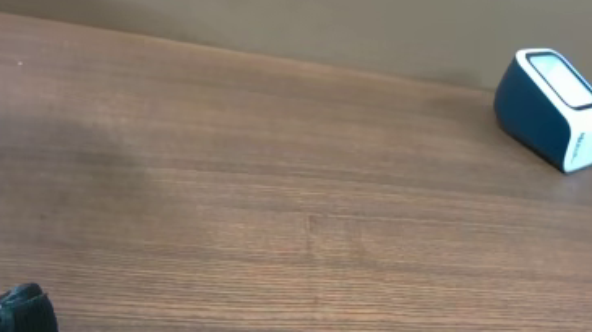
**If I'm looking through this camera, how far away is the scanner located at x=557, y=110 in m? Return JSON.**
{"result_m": 0.499}

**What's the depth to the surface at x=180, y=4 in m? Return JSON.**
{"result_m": 0.582}

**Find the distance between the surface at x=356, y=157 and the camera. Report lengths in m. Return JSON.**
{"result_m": 0.472}

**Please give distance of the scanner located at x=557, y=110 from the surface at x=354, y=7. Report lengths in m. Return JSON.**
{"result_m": 0.249}

